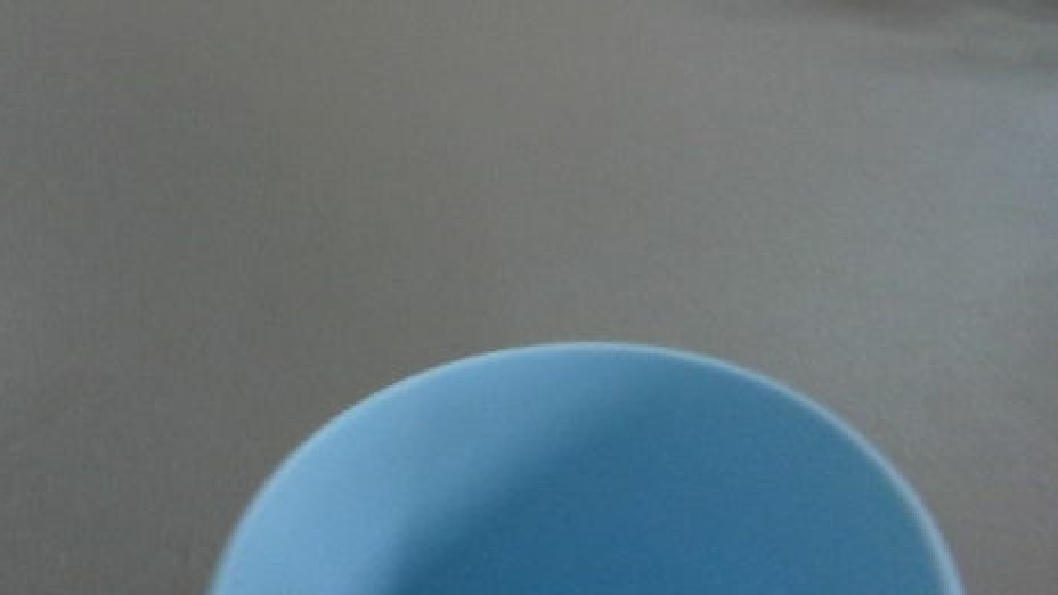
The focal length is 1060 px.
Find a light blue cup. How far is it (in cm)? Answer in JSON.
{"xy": [550, 543], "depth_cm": 15.2}
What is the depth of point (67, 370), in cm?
25.7
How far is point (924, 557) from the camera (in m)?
0.12
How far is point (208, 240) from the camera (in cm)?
29.5
